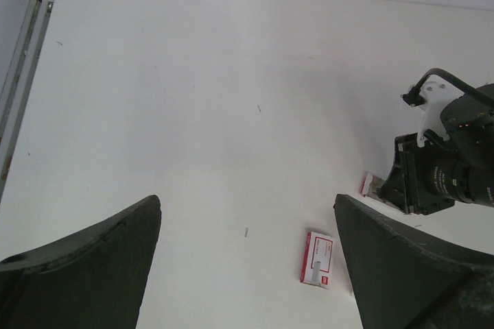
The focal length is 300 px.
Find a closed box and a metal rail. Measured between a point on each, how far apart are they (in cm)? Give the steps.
Closed box: at (318, 258), depth ≈ 39.1 cm
Metal rail: at (0, 137), depth ≈ 41.7 cm
Difference in the image plane ≈ 47.5 cm
Depth difference = 41.7 − 39.1 = 2.6 cm
Total distance = √(difference in the image plane² + depth difference²) = √(47.5² + 2.6²) = 47.6 cm
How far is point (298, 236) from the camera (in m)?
0.41
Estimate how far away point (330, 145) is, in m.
0.48
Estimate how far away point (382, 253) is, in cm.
9.7
